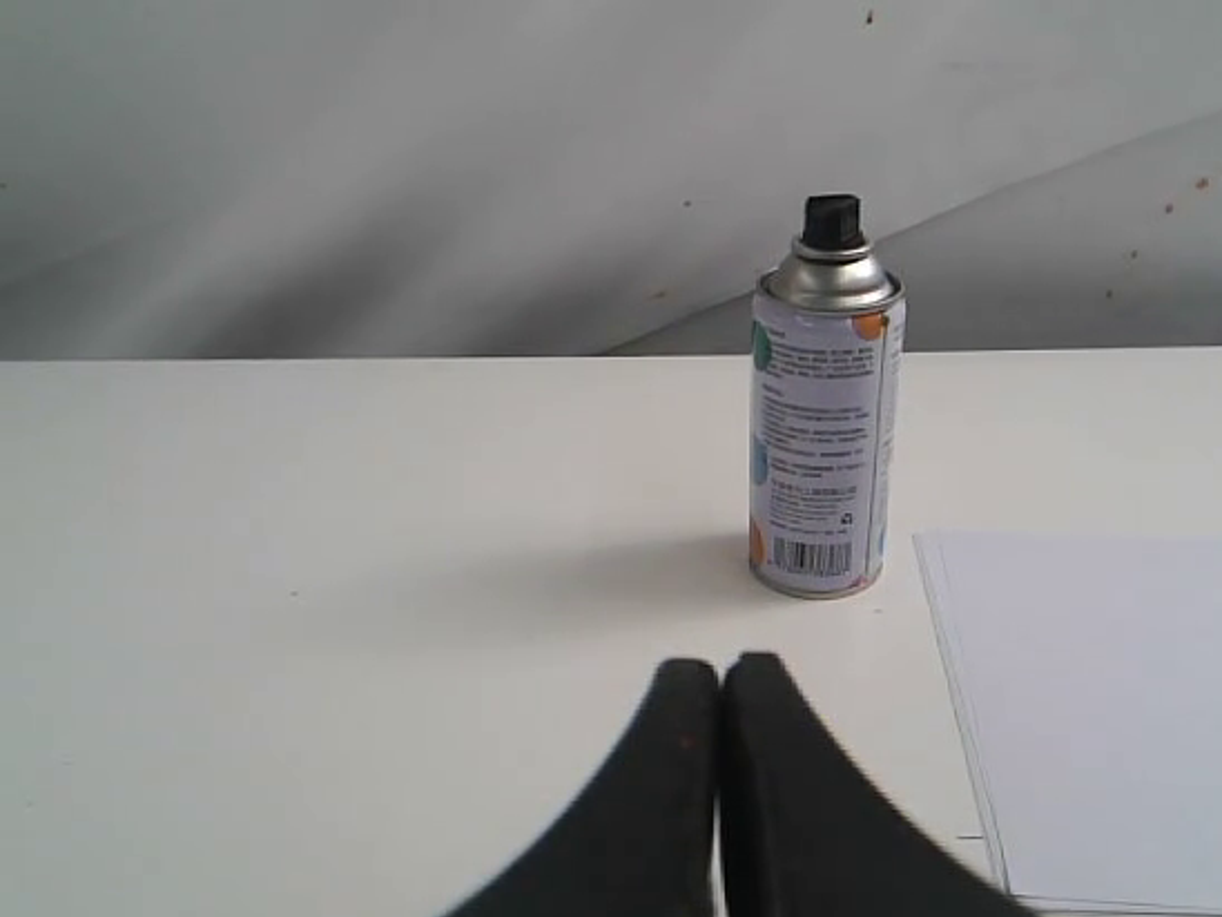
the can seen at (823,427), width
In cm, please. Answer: Approximately 5.8 centimetres.
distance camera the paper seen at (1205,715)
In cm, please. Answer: Approximately 40.1 centimetres.
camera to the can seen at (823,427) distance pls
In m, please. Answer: Approximately 0.436 metres.
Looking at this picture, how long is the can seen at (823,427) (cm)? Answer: Approximately 16.5 centimetres.
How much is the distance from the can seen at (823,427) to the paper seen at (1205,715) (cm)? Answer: Approximately 17.5 centimetres.
